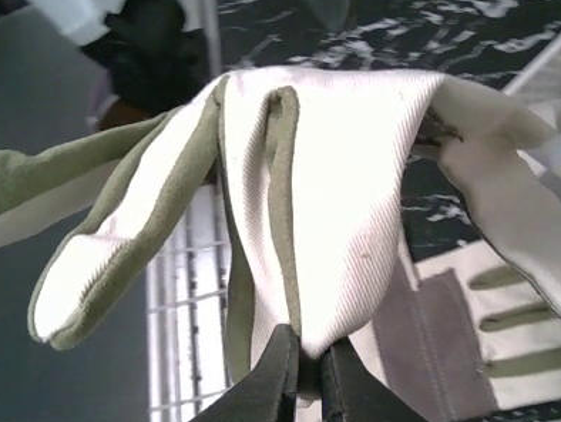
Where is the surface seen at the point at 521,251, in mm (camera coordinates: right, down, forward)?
(64, 11, 142)

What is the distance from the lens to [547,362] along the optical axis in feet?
1.266

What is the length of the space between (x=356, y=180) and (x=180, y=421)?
40.9 cm

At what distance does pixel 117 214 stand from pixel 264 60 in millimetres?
499

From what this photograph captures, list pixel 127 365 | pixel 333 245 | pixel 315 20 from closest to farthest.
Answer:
pixel 333 245 → pixel 127 365 → pixel 315 20

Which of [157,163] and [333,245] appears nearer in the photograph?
[333,245]

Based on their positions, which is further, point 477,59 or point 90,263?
point 477,59

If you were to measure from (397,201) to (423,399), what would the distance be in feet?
1.121

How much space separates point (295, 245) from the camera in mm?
127

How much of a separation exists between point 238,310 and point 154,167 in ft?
0.151

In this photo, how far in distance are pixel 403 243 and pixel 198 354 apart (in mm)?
205

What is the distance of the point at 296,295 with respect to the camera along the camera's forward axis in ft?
0.415

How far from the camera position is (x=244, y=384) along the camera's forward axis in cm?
9.8

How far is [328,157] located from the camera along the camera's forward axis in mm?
126

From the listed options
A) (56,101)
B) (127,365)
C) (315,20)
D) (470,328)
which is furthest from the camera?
(56,101)

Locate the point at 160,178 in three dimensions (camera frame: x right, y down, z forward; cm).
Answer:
(-3.1, -0.8, 14.9)

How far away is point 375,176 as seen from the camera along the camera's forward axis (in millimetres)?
118

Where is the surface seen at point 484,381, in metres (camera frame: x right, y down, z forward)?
(0.154, 0.128, 0.402)

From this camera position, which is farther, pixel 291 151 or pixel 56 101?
pixel 56 101

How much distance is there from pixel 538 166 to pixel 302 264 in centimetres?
31.2

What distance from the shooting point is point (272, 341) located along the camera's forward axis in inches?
5.00

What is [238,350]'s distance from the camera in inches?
6.34

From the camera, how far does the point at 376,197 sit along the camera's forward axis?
0.117m
